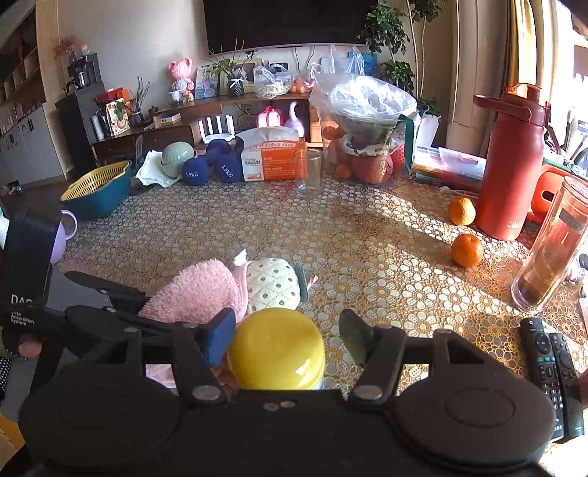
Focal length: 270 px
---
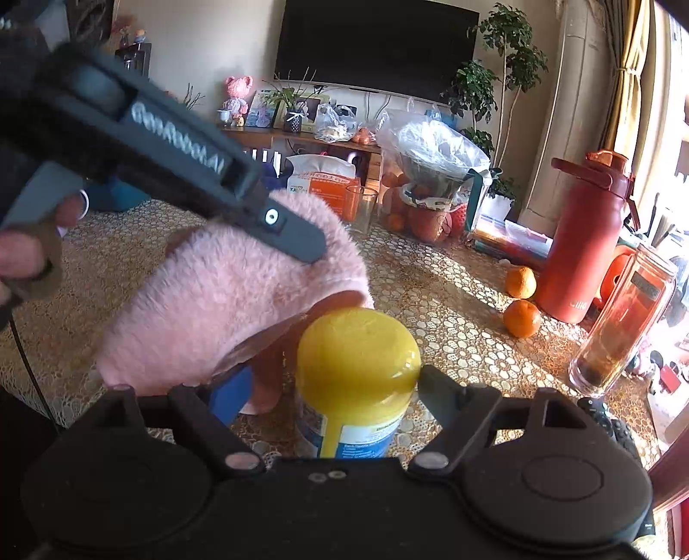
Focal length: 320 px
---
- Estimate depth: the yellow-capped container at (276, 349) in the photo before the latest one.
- 13.6 cm
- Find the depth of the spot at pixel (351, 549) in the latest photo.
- 3.6 cm
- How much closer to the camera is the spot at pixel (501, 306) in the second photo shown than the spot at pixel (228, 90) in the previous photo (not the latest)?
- 134.3 cm
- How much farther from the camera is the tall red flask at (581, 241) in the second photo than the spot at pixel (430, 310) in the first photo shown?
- 6.5 cm
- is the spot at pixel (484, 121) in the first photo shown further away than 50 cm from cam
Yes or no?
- Yes
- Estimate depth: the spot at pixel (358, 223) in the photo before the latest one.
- 43.1 cm
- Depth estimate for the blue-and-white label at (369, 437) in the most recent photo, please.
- 12.7 cm
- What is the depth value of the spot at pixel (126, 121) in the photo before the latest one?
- 201.0 cm
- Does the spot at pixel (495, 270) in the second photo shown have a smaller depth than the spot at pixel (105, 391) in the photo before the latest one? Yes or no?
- No
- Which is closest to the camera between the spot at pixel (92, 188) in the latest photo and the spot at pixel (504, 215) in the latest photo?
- The spot at pixel (92, 188) in the latest photo
